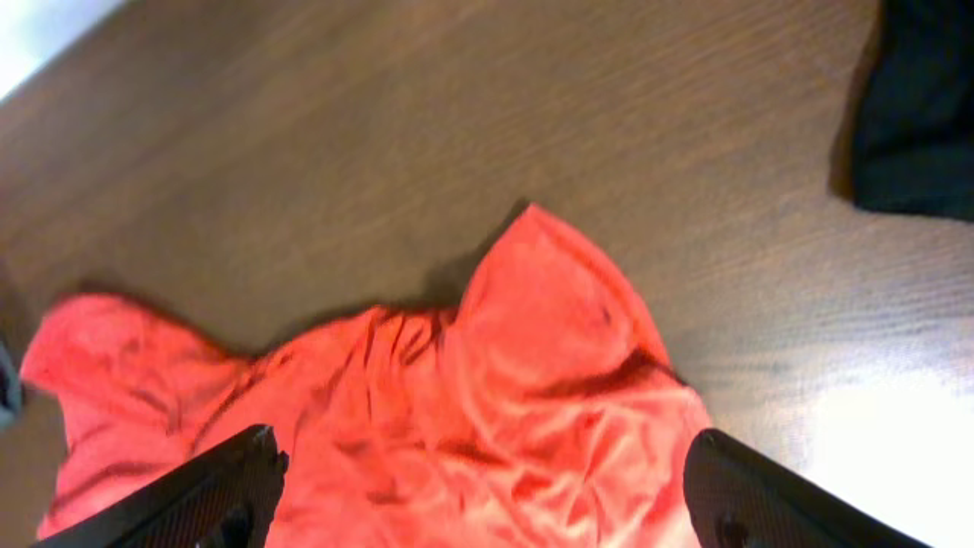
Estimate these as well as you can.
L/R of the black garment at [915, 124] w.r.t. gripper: right
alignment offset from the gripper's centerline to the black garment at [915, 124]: right 223 mm, up 36 mm
